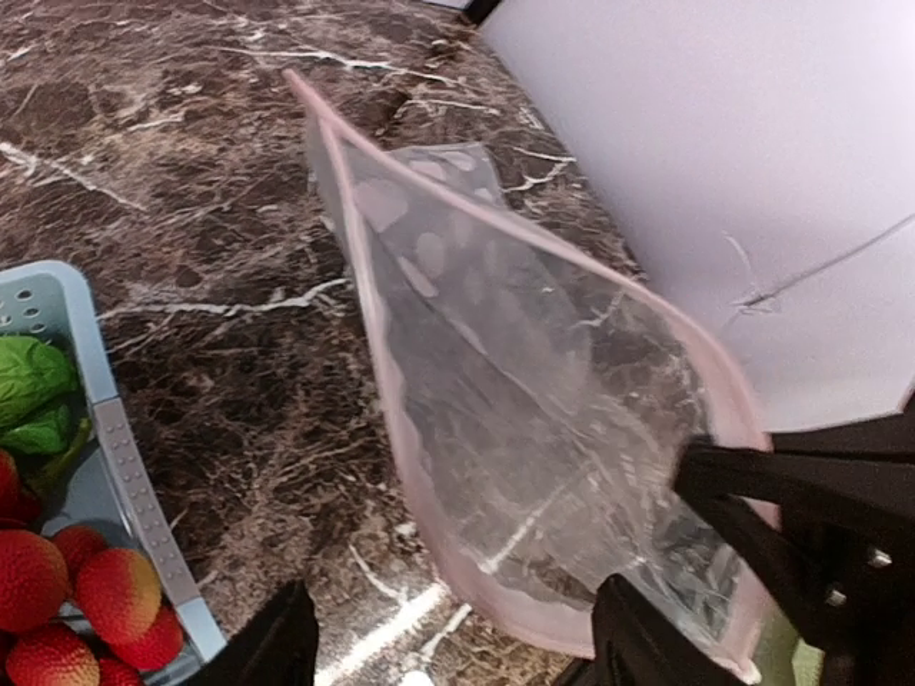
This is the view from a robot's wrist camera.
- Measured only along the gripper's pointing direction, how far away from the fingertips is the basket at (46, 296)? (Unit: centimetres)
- 9.1 centimetres or so.
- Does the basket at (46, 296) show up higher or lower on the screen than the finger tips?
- The basket at (46, 296) is higher in the image.
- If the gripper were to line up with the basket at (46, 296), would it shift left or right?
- From what I can see, left.
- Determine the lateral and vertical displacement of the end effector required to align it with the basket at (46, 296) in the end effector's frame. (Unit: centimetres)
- It's 17.3 centimetres left and 4.0 centimetres up.
